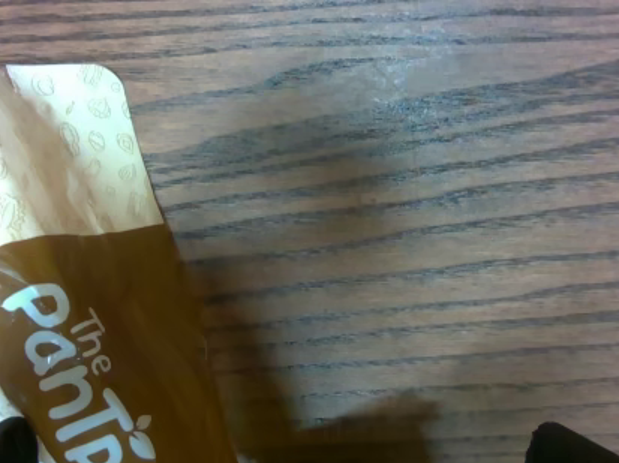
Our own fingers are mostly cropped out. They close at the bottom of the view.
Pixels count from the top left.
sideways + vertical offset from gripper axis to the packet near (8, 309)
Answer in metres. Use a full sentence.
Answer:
The in-plane displacement from the gripper axis to the packet near (8, 309) amounts to 0.053 m left and 0.027 m up.
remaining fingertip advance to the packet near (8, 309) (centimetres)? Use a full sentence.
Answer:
The along-axis distance from the fingertips to the packet near (8, 309) works out to 0.7 cm.
